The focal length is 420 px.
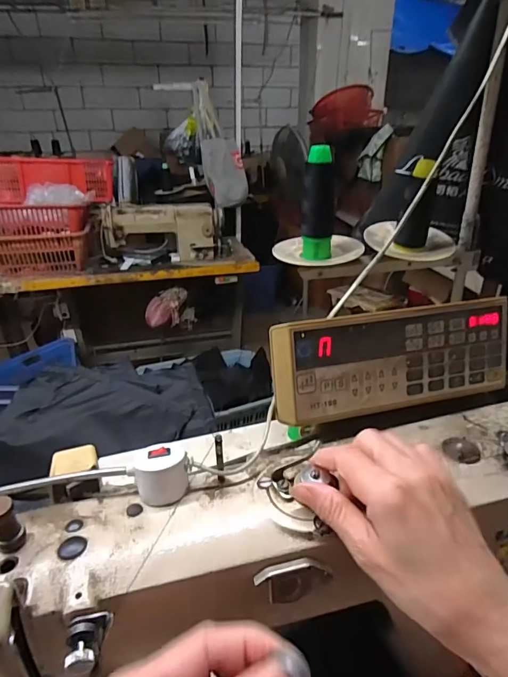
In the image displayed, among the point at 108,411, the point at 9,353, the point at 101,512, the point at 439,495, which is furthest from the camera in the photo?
the point at 9,353

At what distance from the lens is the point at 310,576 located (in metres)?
0.262

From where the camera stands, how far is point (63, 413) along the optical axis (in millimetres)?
856

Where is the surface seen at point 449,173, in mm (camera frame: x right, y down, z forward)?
(275, -232, 589)

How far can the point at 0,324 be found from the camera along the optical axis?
210.8 cm

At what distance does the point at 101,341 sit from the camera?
1911mm

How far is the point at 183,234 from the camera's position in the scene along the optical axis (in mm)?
1623

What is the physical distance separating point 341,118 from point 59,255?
174.2 cm

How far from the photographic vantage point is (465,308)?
367 mm

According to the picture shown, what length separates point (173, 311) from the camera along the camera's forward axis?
163.6 cm

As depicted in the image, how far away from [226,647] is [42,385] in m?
0.842

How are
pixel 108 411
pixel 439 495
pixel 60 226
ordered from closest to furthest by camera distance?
pixel 439 495 → pixel 108 411 → pixel 60 226

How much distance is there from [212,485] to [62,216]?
1.362 metres

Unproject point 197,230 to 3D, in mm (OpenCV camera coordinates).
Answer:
(-219, -422, 1629)

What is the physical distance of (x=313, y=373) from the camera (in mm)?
339

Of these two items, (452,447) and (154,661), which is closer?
(154,661)

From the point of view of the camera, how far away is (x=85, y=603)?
9.14 inches

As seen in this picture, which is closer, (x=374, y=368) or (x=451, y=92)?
(x=374, y=368)

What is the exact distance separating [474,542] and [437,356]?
17.5 centimetres

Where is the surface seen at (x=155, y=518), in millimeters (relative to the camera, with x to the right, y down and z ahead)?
(-65, 120, 279)

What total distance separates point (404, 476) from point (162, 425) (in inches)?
25.83

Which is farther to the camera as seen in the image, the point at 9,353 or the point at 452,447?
the point at 9,353
